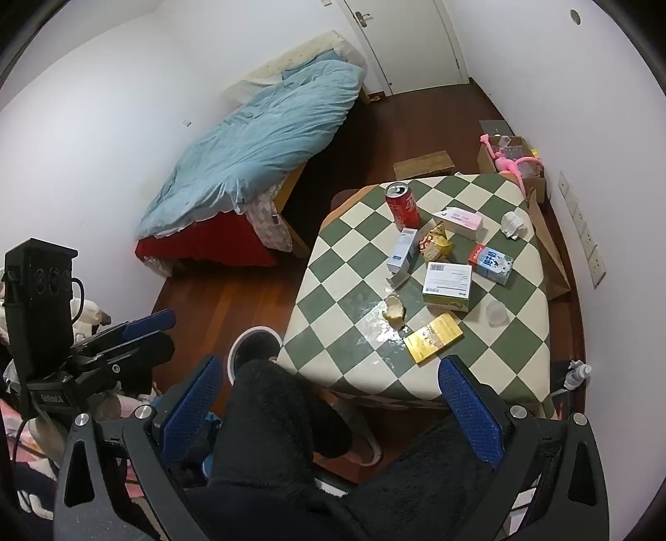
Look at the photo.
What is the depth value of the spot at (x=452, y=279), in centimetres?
It's roughly 41.4cm from the lens.

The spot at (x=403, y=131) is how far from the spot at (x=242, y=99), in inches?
Best guess: 79.0in.

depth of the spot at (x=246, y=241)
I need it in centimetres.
About 119.3cm.

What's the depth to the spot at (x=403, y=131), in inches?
It's about 63.9in away.

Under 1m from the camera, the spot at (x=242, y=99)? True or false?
False

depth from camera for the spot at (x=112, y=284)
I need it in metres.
Looks like 1.505m.

